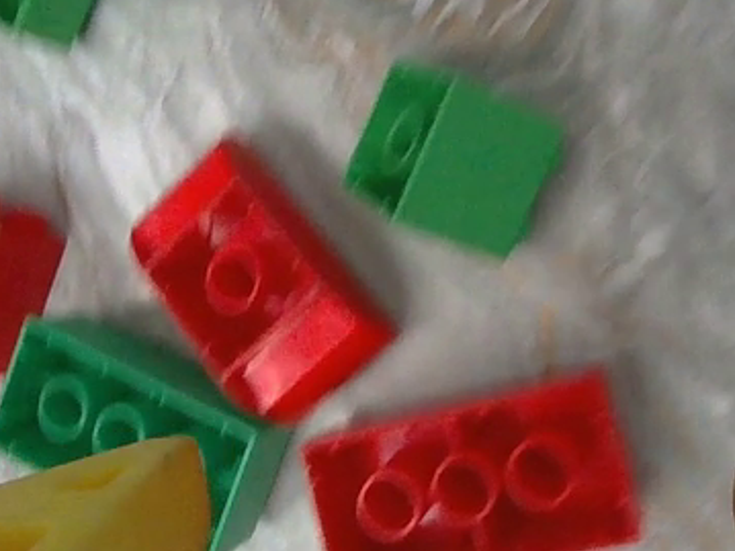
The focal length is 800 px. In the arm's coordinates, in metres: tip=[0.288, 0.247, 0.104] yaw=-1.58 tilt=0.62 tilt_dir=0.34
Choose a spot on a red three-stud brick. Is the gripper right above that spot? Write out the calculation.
Red three-stud brick: pixel (471, 484)
Spot straight below the gripper: (551, 392)
Gap right in the picture ≈ -0.016 m
Gap up in the picture ≈ -0.018 m
Picture right, in the arm's axes = (cos(yaw), sin(yaw)) = (cos(-1.58), sin(-1.58)) = (-0.009, -1.000)
Picture up, in the arm's axes = (-sin(yaw), cos(yaw)) = (1.000, -0.009)
Move = gap right * picture right + gap up * picture up = -0.016 * (-0.009, -1.000) + (-0.018) * (1.000, -0.009) = (-0.018, 0.016) m
Goal = tip + move = (0.288, 0.247) + (-0.018, 0.016) = (0.270, 0.263) m
Length of the move = sqrt((-0.018)^2 + 0.016^2) = 0.024 m
Lined up (within 0.02 m)? 0.024 >= 0.02, so no
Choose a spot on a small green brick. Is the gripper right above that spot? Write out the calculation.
Small green brick: pixel (455, 156)
Spot straight below the gripper: (551, 392)
Gap right in the picture ≈ -0.015 m
Gap up in the picture ≈ 0.046 m
Picture right, in the arm's axes = (cos(yaw), sin(yaw)) = (cos(-1.58), sin(-1.58)) = (-0.009, -1.000)
Picture up, in the arm's axes = (-sin(yaw), cos(yaw)) = (1.000, -0.009)
Move = gap right * picture right + gap up * picture up = -0.015 * (-0.009, -1.000) + 0.046 * (1.000, -0.009) = (0.046, 0.015) m
Goal = tip + move = (0.288, 0.247) + (0.046, 0.015) = (0.334, 0.262) m
Length of the move = sqrt(0.046^2 + 0.015^2) = 0.048 m
Lined up (within 0.02 m)? 0.048 >= 0.02, so no
